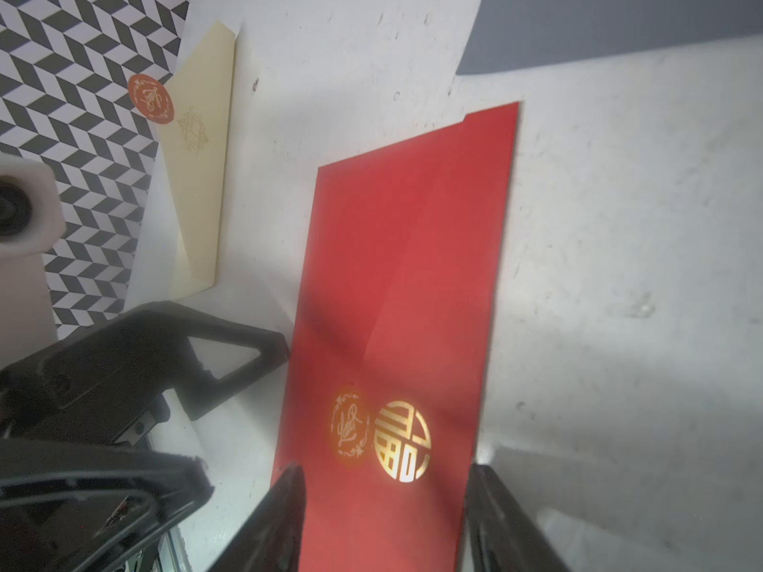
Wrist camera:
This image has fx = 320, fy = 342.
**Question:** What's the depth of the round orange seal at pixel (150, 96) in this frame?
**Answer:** It's roughly 223 mm from the lens.

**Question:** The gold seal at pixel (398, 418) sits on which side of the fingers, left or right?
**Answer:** right

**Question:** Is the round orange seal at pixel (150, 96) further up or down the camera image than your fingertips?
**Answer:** The round orange seal at pixel (150, 96) is further up in the camera image.

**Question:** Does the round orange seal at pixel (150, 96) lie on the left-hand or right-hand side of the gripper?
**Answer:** The round orange seal at pixel (150, 96)? left.

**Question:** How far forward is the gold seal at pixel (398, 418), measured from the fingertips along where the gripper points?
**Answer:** Approx. 24 mm.

